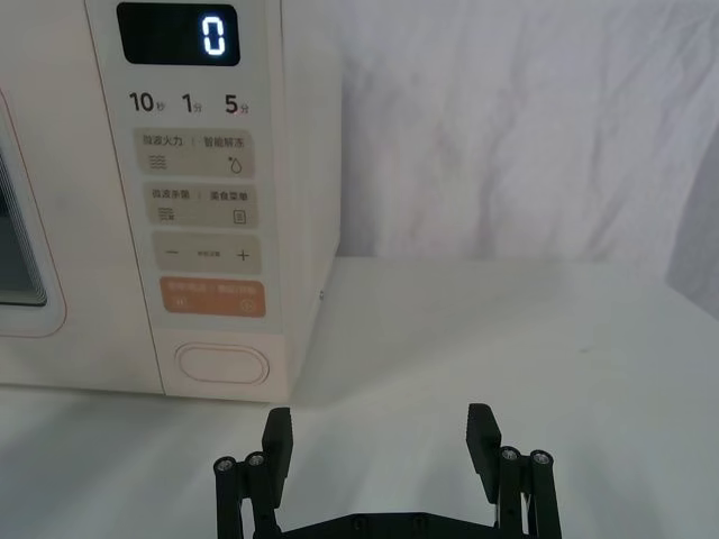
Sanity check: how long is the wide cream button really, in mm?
57
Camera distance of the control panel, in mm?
223
